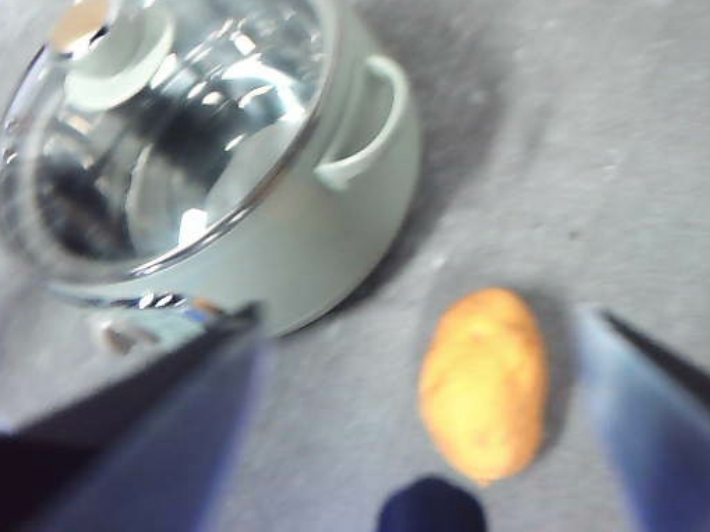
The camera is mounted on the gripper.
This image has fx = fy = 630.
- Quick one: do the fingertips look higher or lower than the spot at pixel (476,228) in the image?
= lower
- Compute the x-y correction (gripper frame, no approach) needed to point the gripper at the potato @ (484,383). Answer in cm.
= right: 3; down: 12
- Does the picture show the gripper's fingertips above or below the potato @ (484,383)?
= above
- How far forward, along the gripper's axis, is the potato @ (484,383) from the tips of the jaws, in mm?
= 137
